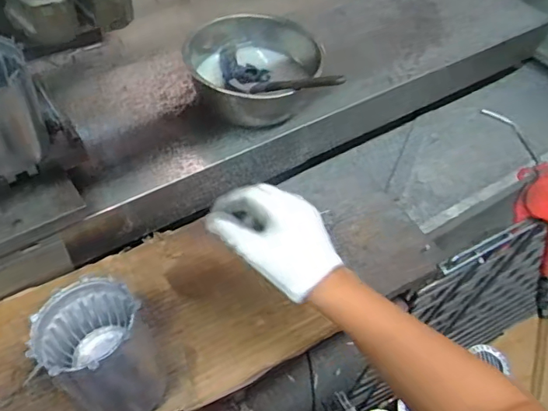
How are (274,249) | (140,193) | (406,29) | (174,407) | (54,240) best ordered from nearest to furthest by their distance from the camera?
(274,249), (174,407), (54,240), (140,193), (406,29)

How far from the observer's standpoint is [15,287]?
557mm

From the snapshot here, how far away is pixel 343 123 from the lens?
80.3 cm

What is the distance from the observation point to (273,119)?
0.676m

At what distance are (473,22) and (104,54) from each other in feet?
2.306

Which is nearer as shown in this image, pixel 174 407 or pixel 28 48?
pixel 174 407

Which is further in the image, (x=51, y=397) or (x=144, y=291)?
(x=144, y=291)

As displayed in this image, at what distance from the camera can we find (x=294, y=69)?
2.374 ft

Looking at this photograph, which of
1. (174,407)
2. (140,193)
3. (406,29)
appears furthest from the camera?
(406,29)

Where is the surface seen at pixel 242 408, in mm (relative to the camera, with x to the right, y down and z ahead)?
(-80, 520, 1262)

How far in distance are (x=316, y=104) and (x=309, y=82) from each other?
0.119 metres

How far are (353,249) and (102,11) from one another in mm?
455

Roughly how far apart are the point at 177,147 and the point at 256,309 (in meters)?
0.245

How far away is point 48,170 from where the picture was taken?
55.0 centimetres

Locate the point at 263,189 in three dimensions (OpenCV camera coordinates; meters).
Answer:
(-0.010, -0.015, 0.452)

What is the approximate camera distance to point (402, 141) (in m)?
0.902

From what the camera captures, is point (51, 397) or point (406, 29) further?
point (406, 29)

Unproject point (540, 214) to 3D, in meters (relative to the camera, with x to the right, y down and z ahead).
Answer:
(0.315, 0.010, 0.606)

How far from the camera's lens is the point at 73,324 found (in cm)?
46.5

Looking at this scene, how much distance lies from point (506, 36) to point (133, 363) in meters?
0.806

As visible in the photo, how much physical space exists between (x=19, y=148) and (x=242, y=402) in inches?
38.09

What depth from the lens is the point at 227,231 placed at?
453 mm

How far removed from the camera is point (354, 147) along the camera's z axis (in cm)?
86.0
